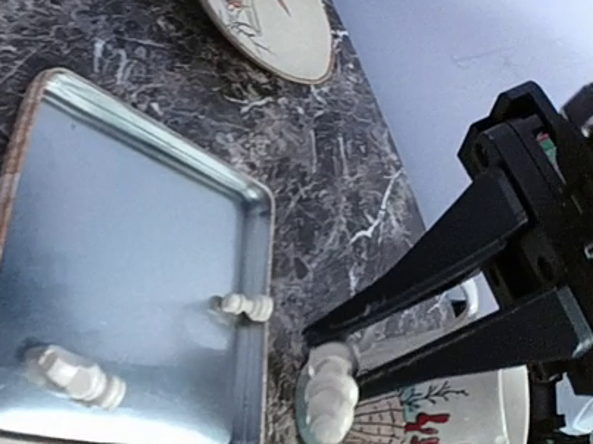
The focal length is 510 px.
How far off is the spot at pixel (255, 49) from whoever took this picture (centimetres)?
=> 36.2 cm.
Report the depth value at the spot at pixel (299, 227). (in centimetres)
=> 37.7 cm.
Tell me the distance between the camera and the spot at pixel (214, 50). (in centimetres)
=> 33.9 cm.
Is the spot at pixel (242, 319) nearer the camera than the spot at pixel (364, 387), or is it the reverse?
=> The spot at pixel (364, 387).
What is the depth separation between the spot at pixel (321, 153) and the spot at pixel (420, 133), the farther of the two (centimetres)?
=> 21.5 cm.
Work out how far the spot at pixel (321, 153) is from the spot at pixel (420, 133). (in centimetres)
=> 26.4 cm.
Distance, the spot at pixel (299, 227) to the spot at pixel (214, 50) (centimetres)?
=> 14.3 cm.
